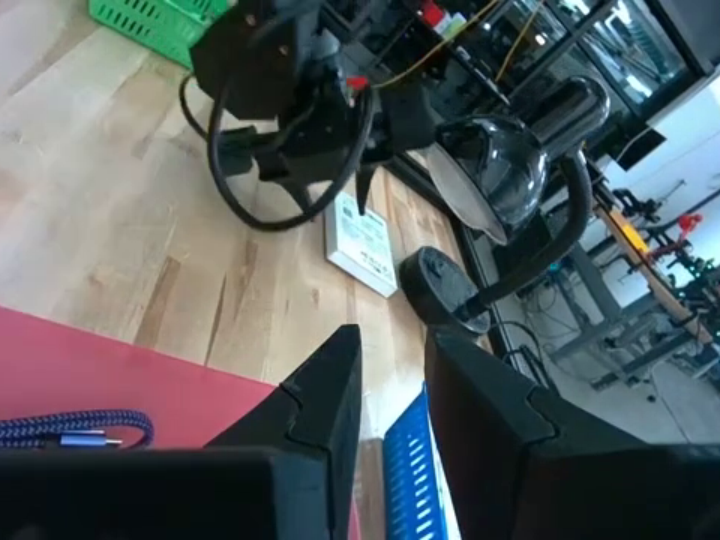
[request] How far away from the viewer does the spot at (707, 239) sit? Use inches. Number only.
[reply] 148.7
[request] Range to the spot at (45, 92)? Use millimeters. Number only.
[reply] 345
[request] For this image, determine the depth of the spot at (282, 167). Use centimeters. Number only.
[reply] 41.1
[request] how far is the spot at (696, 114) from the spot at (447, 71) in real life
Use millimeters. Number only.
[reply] 2117
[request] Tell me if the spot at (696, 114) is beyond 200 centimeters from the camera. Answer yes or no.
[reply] Yes
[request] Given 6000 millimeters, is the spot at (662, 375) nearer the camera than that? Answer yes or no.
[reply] Yes
